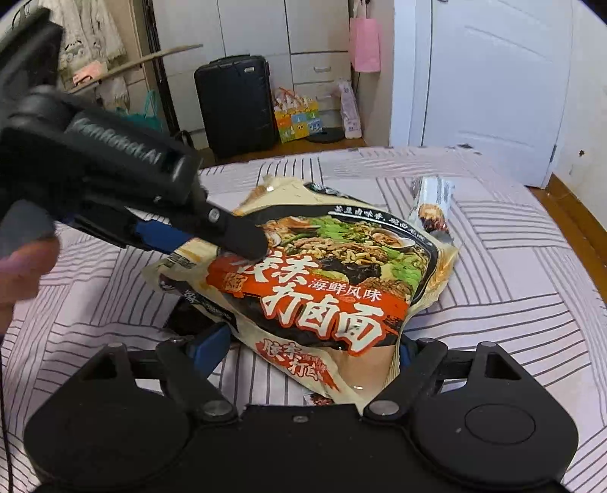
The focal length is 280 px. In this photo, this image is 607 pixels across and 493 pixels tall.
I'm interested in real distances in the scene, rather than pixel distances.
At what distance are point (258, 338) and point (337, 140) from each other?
157.0 cm

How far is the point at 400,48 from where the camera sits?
0.792m

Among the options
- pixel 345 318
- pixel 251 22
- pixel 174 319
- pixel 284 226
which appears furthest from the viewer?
pixel 251 22

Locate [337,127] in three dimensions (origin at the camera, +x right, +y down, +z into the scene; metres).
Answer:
(0.228, -0.832, 1.593)

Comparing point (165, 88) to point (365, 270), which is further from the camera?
point (165, 88)

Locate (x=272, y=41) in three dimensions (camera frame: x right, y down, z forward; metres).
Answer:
(-0.151, -1.217, 1.197)

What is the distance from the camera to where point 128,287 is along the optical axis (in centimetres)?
23.5

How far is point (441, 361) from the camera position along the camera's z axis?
79 millimetres

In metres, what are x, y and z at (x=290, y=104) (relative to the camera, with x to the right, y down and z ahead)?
(-0.056, -0.887, 1.408)

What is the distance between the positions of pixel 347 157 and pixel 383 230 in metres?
0.270

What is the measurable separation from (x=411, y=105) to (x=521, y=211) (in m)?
0.930

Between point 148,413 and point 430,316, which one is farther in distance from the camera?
point 430,316

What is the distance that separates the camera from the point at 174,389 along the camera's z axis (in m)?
0.064

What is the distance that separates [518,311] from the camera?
0.561 feet

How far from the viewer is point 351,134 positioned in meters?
1.532

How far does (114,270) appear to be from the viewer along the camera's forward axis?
256mm

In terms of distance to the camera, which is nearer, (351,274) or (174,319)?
(351,274)

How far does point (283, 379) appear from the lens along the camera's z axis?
0.162m

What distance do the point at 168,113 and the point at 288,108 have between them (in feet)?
2.258

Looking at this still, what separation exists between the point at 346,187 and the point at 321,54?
147.3cm

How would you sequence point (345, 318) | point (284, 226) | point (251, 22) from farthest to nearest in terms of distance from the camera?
point (251, 22)
point (284, 226)
point (345, 318)

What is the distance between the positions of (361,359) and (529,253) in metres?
0.228

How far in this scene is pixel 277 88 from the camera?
1.384 metres
